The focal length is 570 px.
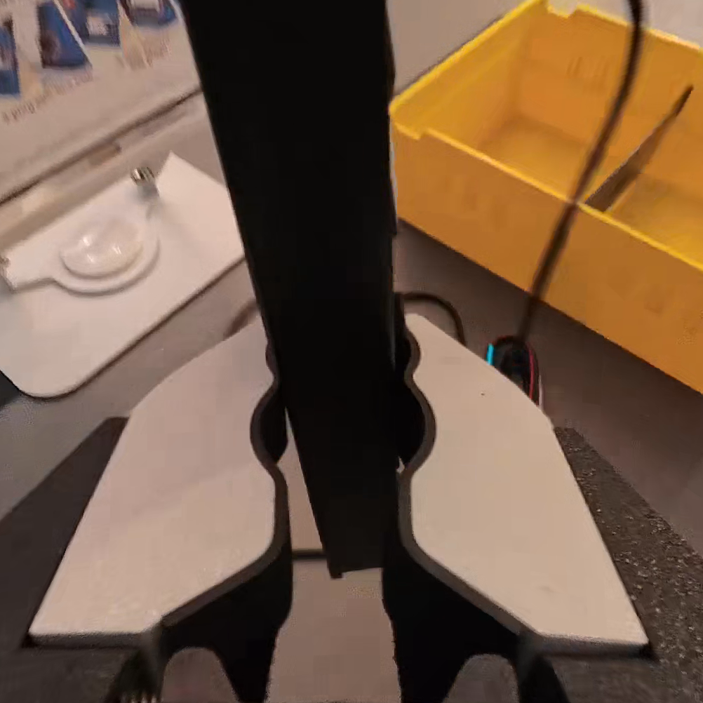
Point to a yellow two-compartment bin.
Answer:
[628, 201]

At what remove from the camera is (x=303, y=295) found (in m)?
0.083

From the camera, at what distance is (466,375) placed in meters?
0.107

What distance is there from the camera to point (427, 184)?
1.375ft

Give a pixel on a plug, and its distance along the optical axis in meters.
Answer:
[512, 355], 0.390 meters

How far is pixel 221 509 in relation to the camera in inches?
3.04

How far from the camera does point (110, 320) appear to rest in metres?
0.410

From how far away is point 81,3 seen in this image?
277 mm

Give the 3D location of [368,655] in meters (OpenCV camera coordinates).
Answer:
(0.009, 0.162, 0.298)

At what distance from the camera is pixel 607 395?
15.14 inches

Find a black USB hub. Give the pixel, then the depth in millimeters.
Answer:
[278,52], 59 millimeters

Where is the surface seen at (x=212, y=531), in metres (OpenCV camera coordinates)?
(-0.018, 0.024, 0.074)

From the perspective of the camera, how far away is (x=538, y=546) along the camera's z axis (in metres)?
0.073
